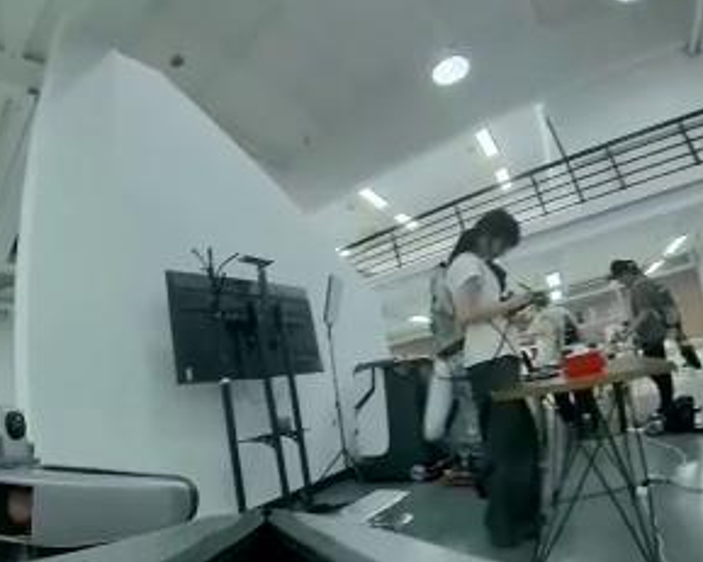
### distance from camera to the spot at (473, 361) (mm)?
1759

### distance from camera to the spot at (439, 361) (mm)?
1853

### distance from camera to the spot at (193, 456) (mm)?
1820

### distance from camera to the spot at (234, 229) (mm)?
2760

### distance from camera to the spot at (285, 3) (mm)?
4102

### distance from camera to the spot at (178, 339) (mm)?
1794

